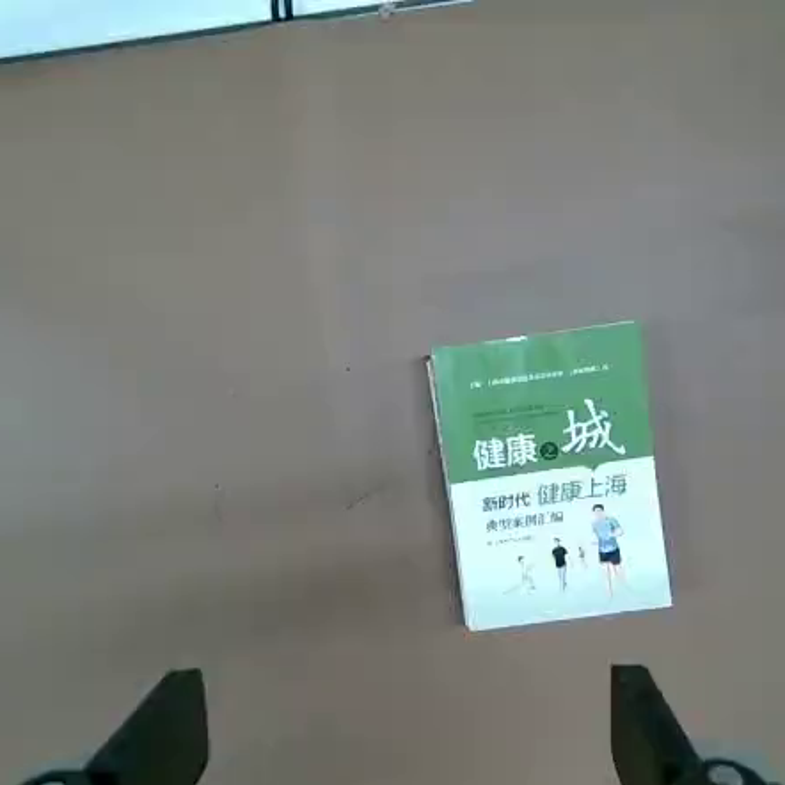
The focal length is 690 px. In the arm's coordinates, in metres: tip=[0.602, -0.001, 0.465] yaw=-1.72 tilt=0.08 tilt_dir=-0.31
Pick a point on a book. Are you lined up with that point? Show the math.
Book: pixel (542, 416)
Spot straight below the gripper: (437, 472)
Error right in the picture ≈ 0.088 m
Error up in the picture ≈ 0.049 m
Picture right, in the arm's axes = (cos(yaw), sin(yaw)) = (cos(-1.72), sin(-1.72)) = (-0.149, -0.989)
Picture up, in the arm's axes = (-sin(yaw), cos(yaw)) = (0.989, -0.149)
Move = error right × picture right + error up × picture up = 0.088 × (-0.149, -0.989) + 0.049 × (0.989, -0.149) = (0.035, -0.094) m
Goal = tip + move = (0.602, -0.001) + (0.035, -0.094) = (0.637, -0.095) m
Length of the move = √(0.035² + (-0.094)²) = 0.100 m
Lined up (within 0.02 m)? 0.100 ≥ 0.02, so no
